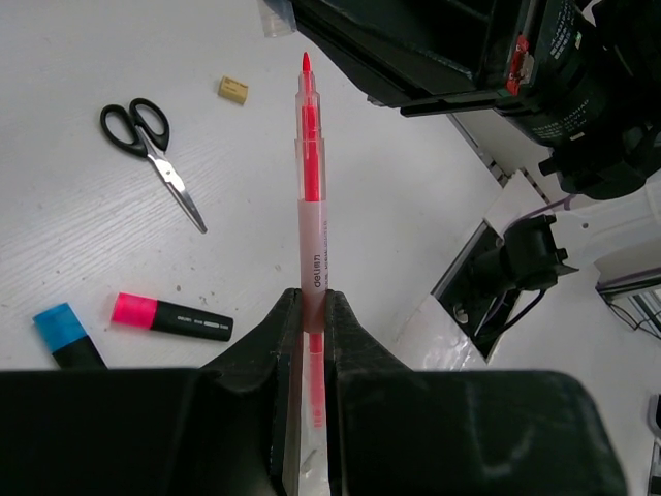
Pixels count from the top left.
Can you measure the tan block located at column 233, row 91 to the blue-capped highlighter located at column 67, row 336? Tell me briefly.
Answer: I'd say 32.3 centimeters.
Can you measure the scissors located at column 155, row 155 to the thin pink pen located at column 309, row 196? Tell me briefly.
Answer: I'd say 34.0 centimeters.
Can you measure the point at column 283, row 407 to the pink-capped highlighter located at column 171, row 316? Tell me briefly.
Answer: I'd say 31.6 centimeters.
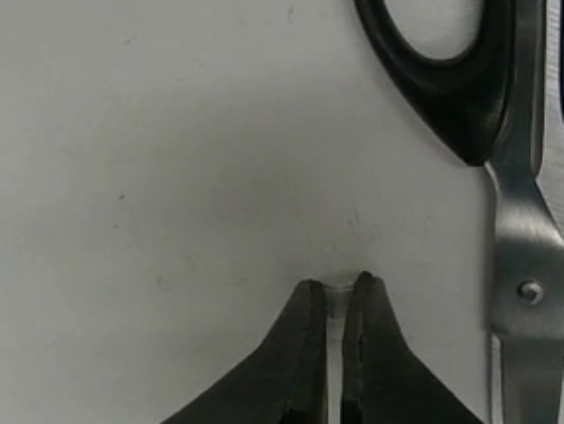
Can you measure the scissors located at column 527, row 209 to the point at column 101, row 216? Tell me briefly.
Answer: I'd say 8.3 centimeters.
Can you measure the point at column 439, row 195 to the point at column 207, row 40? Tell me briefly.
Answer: I'd say 5.1 centimeters.
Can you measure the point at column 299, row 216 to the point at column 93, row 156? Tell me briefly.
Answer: I'd say 4.2 centimeters.
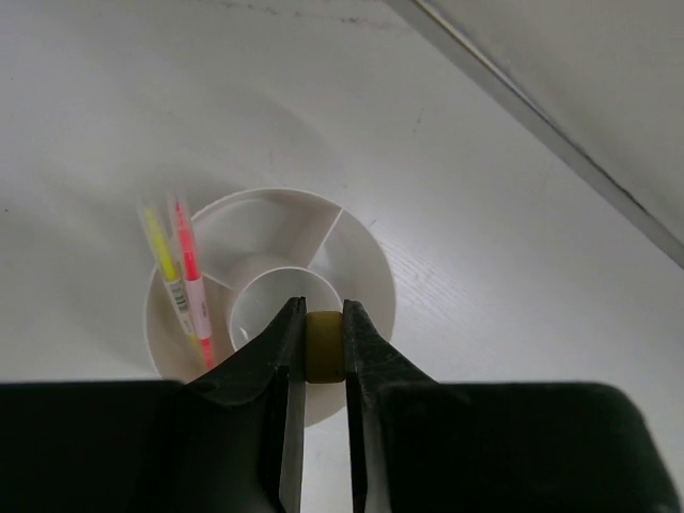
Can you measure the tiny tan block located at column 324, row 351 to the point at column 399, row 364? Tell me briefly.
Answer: I'd say 4.1 centimeters.
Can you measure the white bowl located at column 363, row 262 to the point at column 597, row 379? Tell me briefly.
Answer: I'd say 35.1 centimeters.
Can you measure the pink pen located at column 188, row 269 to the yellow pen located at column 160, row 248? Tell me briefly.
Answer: I'd say 1.7 centimeters.
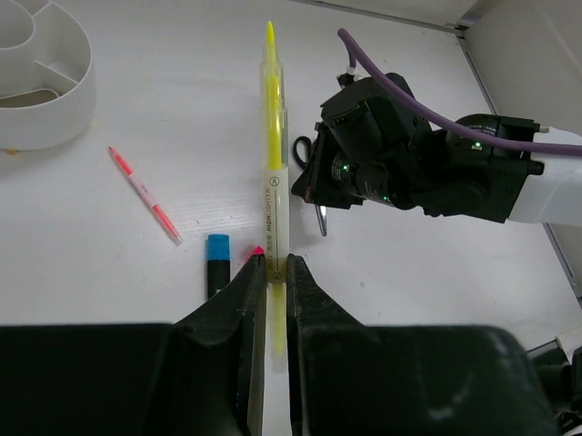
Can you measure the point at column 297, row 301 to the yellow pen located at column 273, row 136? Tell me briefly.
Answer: I'd say 5.6 centimeters.
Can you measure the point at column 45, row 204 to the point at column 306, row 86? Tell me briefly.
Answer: I'd say 41.2 centimeters.
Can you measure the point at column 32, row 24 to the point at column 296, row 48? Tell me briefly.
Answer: I'd say 39.7 centimeters.
